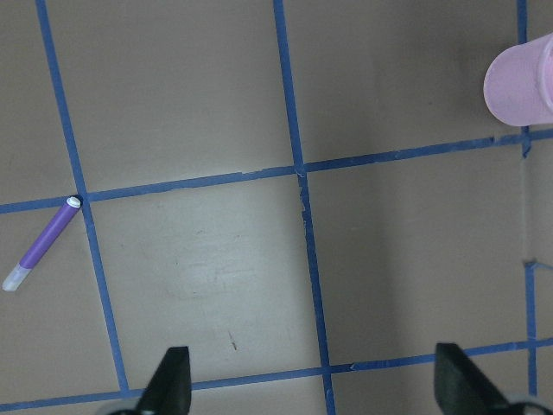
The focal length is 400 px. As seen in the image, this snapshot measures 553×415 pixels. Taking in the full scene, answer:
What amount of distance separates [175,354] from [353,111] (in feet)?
1.124

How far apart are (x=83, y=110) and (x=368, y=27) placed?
0.309 m

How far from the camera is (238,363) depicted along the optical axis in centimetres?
47.1

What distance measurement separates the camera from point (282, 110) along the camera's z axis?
1.384 ft

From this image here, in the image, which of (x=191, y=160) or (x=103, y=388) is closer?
(x=191, y=160)

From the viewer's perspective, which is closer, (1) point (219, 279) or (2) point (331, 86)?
(2) point (331, 86)

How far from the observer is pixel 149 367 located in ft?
1.553

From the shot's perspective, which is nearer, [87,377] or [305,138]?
[305,138]

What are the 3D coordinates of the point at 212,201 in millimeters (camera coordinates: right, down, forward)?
(-72, -9, 439)

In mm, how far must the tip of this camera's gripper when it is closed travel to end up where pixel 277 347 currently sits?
325

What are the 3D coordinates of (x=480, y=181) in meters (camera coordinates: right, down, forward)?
(0.218, -0.029, 0.432)

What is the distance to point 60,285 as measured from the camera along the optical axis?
1.498 ft

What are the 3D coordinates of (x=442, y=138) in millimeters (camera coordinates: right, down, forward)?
(174, -75, 425)

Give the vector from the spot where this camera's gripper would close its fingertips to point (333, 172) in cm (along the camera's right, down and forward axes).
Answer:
(4.6, -9.7, 27.2)

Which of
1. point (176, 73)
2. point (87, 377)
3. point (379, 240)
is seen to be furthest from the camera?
point (87, 377)

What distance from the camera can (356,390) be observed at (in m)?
0.476

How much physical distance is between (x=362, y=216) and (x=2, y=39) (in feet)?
1.385

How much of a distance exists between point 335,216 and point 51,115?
1.061ft

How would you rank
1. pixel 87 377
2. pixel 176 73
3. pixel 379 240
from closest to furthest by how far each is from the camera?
pixel 176 73
pixel 379 240
pixel 87 377

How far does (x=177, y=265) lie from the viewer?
1.482 feet

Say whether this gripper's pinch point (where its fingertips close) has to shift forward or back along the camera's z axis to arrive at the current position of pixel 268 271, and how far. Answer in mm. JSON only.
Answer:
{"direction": "forward", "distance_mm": 292}

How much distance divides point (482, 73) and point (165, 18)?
1.083ft

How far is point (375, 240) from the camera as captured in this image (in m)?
0.445

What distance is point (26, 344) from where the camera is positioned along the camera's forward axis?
1.541 feet

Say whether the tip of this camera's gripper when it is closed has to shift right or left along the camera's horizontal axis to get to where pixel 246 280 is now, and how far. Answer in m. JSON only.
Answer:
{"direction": "left", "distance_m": 0.049}

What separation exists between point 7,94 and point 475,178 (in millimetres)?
507

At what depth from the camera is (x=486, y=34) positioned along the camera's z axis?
407 millimetres
